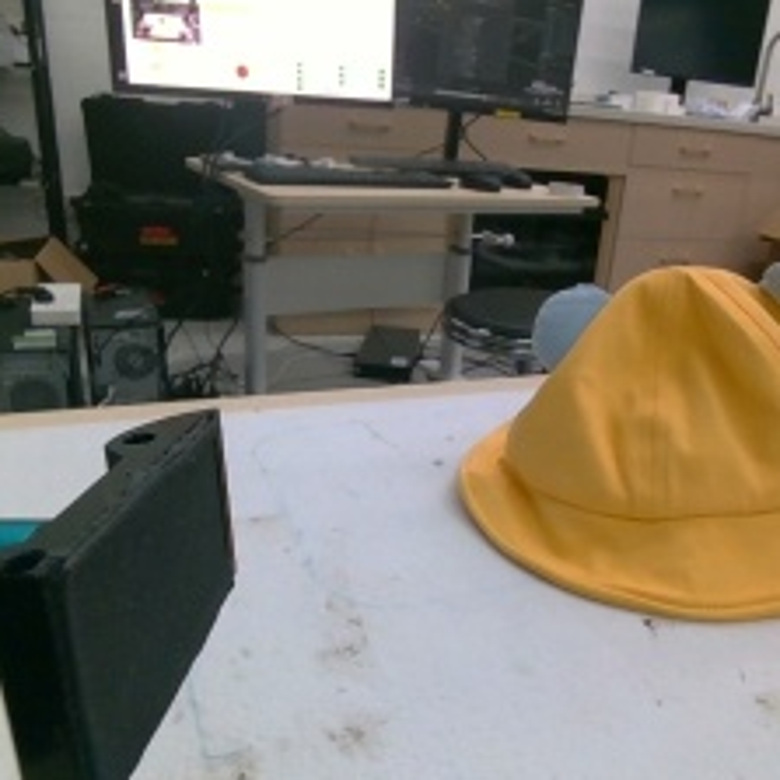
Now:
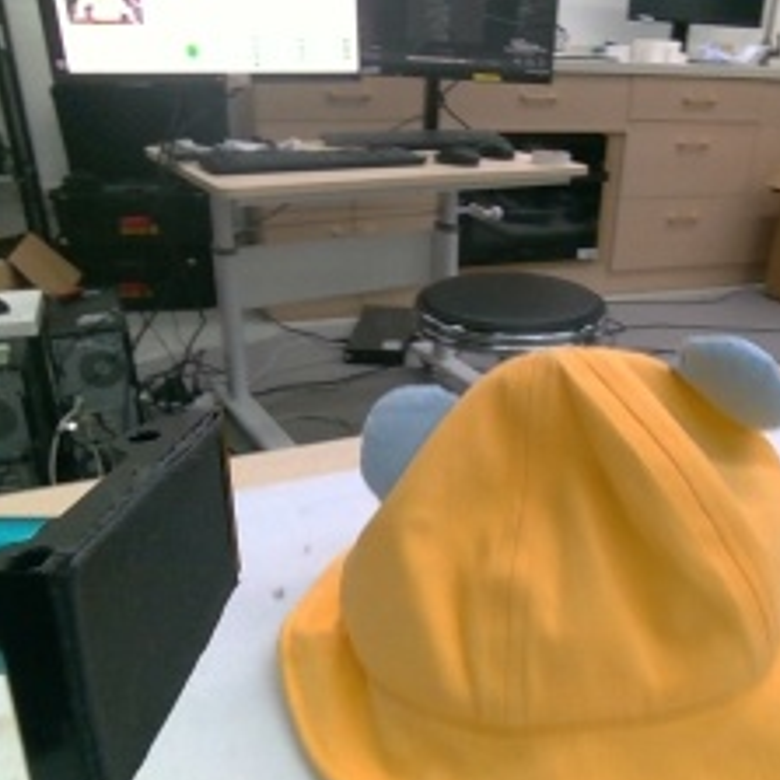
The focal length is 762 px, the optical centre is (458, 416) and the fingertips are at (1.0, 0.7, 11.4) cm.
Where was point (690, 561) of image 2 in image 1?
out of view
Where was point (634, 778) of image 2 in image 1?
[744, 551]
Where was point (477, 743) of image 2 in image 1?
[630, 528]
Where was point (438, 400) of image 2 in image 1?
[597, 297]
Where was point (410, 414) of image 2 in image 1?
[578, 305]
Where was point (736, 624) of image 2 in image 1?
out of view
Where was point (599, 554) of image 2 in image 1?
[716, 401]
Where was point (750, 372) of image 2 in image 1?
out of view
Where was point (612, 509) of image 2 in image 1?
[723, 372]
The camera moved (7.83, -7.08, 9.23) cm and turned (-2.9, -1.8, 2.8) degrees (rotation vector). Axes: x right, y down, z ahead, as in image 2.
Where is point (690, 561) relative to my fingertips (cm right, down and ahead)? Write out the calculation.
In image 1: out of view, so can't triangulate
Depth by eye ≈ 22.3 cm
Right of the camera = (x − centre x) × depth / focal length = (690 − 458) × 22.3 / 762 = 6.8 cm
Down from the camera = (y − centre y) × depth / focal length = (561 − 416) × 22.3 / 762 = 4.2 cm
From the fingertips = (right, down, depth) − fingertips = (6.8, 4.2, 22.3) − (1.0, 0.7, 11.4) = (5.8, 3.5, 10.9) cm
Would closing now pinch that exact spot? no
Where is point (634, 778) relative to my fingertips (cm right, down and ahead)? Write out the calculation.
In image 1: (744, 551)
Lens distortion: small
With the camera's turn undone = (744, 551) rotated by (2.9, 1.8, -2.8) degrees = (775, 498)
Disparity in y = 498 − 778 = -280 px
Pixels from centre = 498 − 416 = 82 px
Depth = (focal length × move down − pixels from centre × move ahead) / disparity = (762 × (-7.08) − 82 × 9.23) / (-280) = (-5394.96 − 756.86) / (-280) = -6151.82 / (-280) = 22.0 cm
Right of the camera = (x − centre x) × depth / focal length = (634 − 458) × 22.0 / 762 = 5.1 cm
Down from the camera = (y − centre y) × depth / focal length = (778 − 416) × 22.0 / 762 = 10.5 cm
From the fingertips = (right, down, depth) − fingertips = (5.1, 10.5, 22.0) − (1.0, 0.7, 11.4) = (4.1, 9.8, 10.6) cm
Would closing now pinch that exact spot? no
